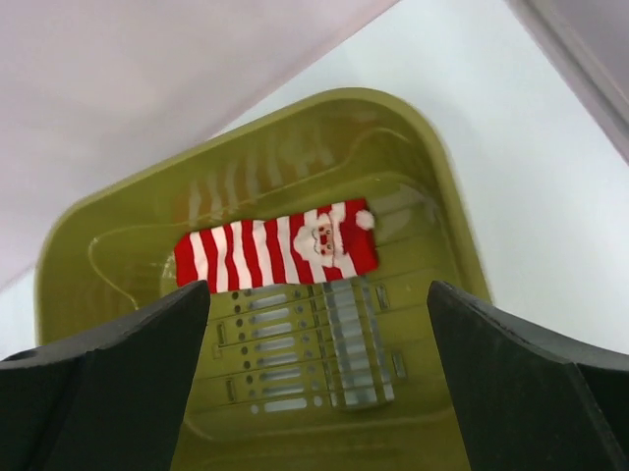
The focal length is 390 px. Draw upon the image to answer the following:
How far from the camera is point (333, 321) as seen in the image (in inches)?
14.19

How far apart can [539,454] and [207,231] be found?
1.247 ft

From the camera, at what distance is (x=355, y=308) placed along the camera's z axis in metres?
0.355

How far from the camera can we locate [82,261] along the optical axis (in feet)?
1.281

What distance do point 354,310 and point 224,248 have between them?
0.155 meters

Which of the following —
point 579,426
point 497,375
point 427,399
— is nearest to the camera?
point 579,426

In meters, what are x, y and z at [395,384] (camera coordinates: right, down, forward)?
(0.064, 0.136, 0.333)

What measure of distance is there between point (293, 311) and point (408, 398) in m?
0.133

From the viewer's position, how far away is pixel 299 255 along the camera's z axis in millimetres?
374

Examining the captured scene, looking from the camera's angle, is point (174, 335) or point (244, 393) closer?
point (174, 335)

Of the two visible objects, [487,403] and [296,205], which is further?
[296,205]

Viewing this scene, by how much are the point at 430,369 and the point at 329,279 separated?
0.391 feet

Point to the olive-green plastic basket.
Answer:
(296, 147)

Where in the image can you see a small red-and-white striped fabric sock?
(274, 251)

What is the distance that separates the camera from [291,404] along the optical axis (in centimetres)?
36.5

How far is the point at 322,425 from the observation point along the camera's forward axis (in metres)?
0.351

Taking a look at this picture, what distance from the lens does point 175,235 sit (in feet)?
1.396

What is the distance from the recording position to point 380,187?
1.175ft

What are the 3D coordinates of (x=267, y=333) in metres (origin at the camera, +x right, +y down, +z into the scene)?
(-0.056, 0.104, 0.385)
